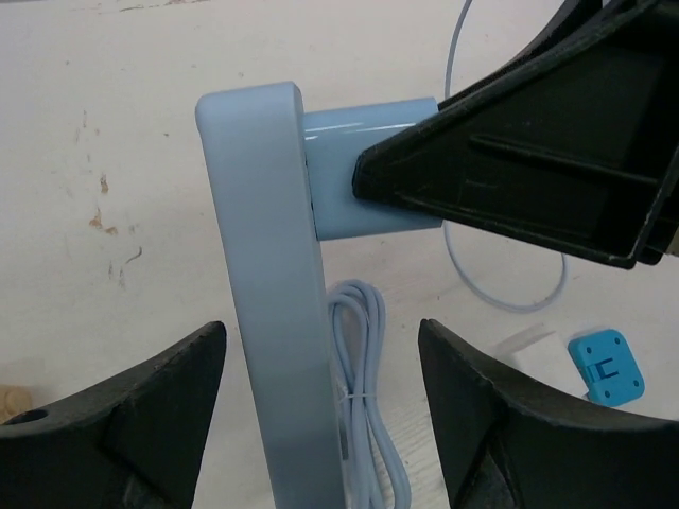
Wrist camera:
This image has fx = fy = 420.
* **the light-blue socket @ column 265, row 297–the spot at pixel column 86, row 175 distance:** 288 mm
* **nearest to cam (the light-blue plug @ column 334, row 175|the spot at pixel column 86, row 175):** The light-blue plug @ column 334, row 175
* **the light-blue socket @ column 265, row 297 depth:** 128 mm
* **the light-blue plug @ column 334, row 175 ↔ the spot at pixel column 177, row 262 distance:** 242 mm
